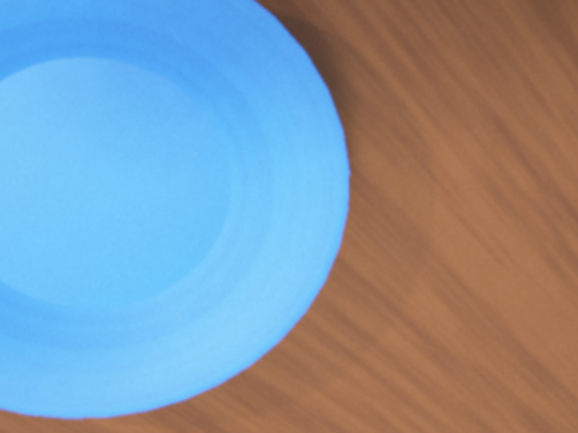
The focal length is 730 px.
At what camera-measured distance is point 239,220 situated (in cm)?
23.1

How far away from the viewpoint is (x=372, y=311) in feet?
0.882

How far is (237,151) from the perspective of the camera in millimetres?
220

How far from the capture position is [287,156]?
216mm

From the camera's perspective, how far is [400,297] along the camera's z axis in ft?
0.882

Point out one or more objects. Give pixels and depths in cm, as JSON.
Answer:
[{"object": "plate", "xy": [69, 177], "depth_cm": 21.4}]

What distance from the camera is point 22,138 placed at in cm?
20.5

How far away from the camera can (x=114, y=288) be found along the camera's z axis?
9.25 inches
